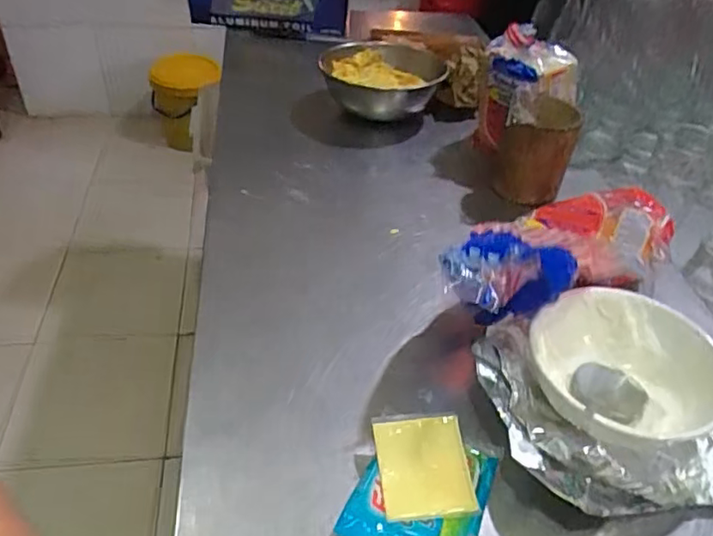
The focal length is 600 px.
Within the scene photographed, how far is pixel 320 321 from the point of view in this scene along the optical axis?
69.4cm

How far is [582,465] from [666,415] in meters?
0.141

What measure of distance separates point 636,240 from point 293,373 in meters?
0.443

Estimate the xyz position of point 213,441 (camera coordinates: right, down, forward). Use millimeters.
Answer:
(-137, 165, 566)

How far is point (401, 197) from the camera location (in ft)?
2.905

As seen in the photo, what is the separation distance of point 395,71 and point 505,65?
233 mm

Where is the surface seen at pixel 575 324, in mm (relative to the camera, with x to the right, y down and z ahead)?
(223, 57, 612)

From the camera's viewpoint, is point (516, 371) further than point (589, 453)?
Yes

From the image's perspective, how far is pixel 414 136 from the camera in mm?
1053

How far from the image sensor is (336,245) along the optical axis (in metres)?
0.791

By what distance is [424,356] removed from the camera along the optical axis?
65.6 centimetres

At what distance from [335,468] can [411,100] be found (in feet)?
2.271

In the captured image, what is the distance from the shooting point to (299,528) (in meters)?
0.497

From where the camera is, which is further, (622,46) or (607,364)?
(622,46)

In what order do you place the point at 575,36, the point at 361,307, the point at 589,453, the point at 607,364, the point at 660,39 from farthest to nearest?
the point at 575,36 > the point at 660,39 > the point at 361,307 > the point at 607,364 > the point at 589,453

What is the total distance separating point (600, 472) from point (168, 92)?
2600 millimetres

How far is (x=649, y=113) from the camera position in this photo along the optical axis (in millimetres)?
1133

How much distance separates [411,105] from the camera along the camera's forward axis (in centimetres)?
104.4

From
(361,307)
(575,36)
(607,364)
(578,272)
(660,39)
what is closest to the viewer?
(578,272)

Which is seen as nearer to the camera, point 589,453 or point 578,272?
point 589,453

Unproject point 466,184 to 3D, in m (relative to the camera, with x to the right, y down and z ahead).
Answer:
(0.169, -0.129, 0.922)

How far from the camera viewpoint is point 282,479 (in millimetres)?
534

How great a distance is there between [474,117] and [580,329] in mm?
596
